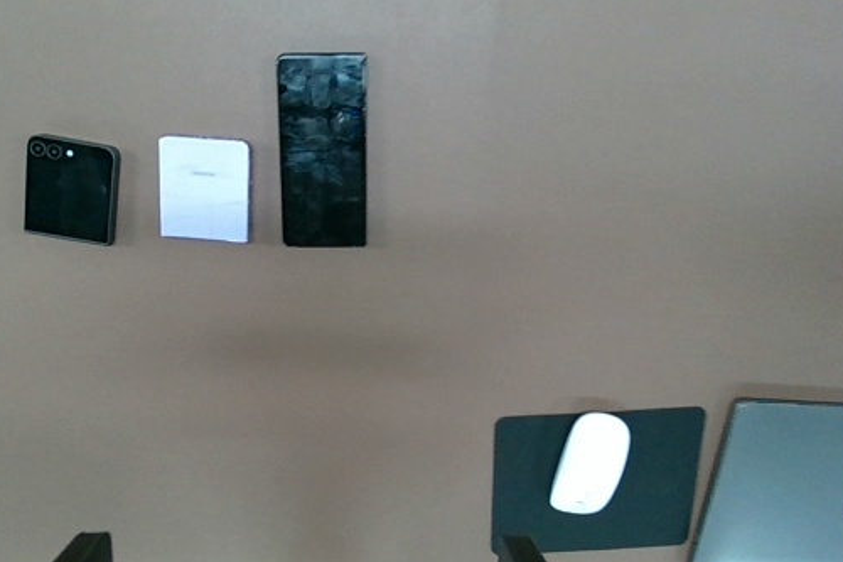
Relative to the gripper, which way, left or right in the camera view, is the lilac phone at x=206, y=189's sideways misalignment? left
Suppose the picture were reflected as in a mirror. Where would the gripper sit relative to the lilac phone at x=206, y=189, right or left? left
